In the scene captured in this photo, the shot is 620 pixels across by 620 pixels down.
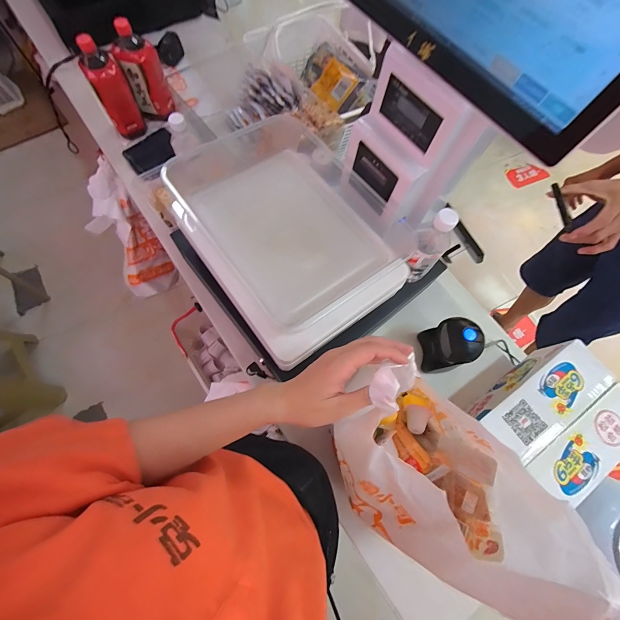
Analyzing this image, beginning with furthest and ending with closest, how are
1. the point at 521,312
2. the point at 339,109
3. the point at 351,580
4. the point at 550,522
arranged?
the point at 521,312 > the point at 351,580 > the point at 339,109 > the point at 550,522

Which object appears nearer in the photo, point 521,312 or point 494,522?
point 494,522

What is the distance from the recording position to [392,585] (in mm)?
524

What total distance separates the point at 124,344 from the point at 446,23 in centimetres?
149.7

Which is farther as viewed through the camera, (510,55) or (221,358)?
(221,358)

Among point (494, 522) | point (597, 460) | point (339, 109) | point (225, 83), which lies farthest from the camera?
point (339, 109)

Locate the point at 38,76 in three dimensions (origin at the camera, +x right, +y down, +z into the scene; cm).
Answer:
(-134.7, -116.0, 153.2)

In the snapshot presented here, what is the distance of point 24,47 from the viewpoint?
4.701 feet

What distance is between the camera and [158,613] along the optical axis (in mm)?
174

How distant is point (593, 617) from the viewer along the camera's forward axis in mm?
247

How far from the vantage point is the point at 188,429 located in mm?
326

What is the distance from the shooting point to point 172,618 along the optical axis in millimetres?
176

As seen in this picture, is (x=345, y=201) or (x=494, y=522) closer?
(x=494, y=522)

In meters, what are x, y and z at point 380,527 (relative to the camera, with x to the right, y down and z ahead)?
(0.099, 0.307, 0.434)

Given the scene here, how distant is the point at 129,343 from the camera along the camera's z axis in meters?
1.37

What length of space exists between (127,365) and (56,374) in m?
0.27

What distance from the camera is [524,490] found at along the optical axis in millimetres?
395

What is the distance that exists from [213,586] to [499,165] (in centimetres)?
211.4

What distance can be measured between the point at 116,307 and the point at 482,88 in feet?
5.02

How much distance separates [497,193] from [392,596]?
1904mm

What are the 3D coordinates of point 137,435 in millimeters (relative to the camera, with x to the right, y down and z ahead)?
(-182, 133, 327)

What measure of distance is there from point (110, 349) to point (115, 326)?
0.342ft

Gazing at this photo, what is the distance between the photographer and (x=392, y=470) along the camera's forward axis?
0.39 metres
